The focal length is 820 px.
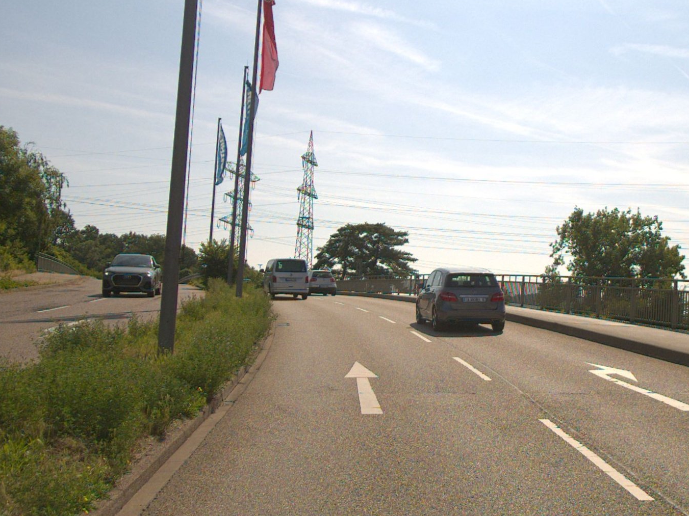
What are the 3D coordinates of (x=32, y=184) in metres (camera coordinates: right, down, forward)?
(-15.59, -3.53, 42.46)

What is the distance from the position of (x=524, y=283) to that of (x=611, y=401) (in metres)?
23.4

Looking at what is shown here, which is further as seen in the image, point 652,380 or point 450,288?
point 450,288

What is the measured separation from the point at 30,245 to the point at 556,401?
5373 cm

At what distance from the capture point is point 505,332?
19.8 m

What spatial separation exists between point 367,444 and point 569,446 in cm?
176

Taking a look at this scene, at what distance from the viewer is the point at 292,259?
39.9 metres

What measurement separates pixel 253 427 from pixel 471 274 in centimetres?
1215

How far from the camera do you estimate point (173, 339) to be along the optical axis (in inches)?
432

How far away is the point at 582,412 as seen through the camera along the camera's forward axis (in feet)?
29.0

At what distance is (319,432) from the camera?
25.6ft

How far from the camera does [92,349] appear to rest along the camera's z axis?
840cm

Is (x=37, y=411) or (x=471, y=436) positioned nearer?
(x=37, y=411)

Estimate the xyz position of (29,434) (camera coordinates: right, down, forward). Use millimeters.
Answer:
(-2228, 1193, 5996)

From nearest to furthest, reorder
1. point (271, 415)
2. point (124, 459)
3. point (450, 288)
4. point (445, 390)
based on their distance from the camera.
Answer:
point (124, 459)
point (271, 415)
point (445, 390)
point (450, 288)

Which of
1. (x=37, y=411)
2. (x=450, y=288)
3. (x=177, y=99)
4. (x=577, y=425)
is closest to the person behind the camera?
(x=37, y=411)

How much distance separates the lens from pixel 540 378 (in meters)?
11.4

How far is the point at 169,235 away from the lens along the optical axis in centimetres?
1099

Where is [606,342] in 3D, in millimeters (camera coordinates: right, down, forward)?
(5481, 1690, 16936)

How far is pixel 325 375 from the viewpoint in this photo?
11717mm

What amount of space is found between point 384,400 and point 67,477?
5.35 meters

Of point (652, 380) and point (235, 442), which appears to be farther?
point (652, 380)

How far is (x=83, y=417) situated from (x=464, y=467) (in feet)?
9.91
